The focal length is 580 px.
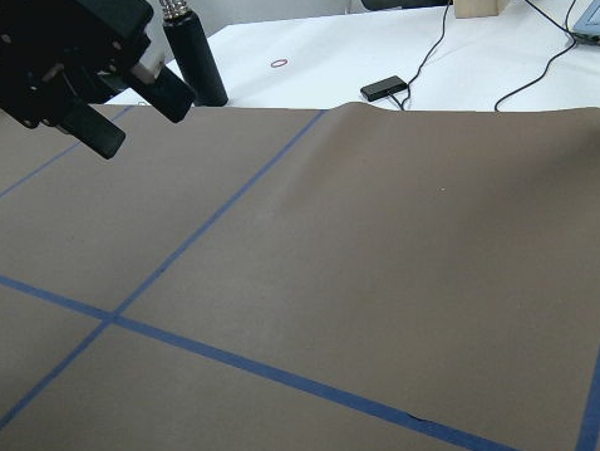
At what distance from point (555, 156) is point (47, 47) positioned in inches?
17.47

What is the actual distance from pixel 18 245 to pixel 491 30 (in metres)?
0.915

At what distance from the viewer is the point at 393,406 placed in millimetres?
377

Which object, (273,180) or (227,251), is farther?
(273,180)

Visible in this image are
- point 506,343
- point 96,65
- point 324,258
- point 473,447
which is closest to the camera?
point 96,65

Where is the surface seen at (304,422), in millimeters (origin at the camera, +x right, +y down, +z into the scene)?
(3, 131, 386)

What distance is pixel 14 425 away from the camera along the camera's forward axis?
461mm

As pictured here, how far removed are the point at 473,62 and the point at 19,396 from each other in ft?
2.878

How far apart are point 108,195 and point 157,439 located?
411mm

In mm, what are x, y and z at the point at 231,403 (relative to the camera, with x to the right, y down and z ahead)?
(-49, 128, 416)

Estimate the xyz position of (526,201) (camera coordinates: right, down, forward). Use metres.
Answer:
(0.199, -0.021, 0.504)

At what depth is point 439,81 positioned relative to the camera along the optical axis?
1001 millimetres

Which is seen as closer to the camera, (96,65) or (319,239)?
(96,65)

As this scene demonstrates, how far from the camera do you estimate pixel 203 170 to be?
730 millimetres

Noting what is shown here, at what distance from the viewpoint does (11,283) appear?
0.638m

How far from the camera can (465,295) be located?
43.5cm

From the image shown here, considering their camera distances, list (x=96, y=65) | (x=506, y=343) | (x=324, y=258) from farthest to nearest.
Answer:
(x=324, y=258)
(x=506, y=343)
(x=96, y=65)

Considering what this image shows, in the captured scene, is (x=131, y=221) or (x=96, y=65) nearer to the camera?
(x=96, y=65)

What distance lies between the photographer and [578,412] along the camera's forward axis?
33.7 cm

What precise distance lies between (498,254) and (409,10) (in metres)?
1.038

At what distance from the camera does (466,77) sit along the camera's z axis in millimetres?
982

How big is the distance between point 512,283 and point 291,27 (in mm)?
1221

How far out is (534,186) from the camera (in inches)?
20.31
